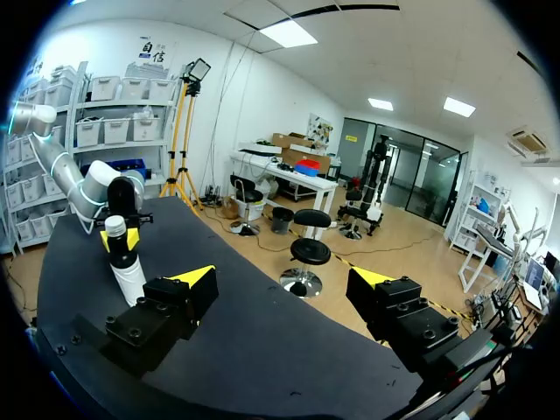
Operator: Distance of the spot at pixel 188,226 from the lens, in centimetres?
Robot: 60.6 cm
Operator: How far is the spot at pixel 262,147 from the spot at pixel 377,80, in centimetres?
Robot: 242.1 cm
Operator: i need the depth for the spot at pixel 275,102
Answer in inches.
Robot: 118.4 in
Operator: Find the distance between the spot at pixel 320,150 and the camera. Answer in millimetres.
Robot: 3459 mm
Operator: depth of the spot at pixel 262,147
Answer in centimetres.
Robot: 227.6 cm
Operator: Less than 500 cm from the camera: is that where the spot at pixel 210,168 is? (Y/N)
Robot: Y
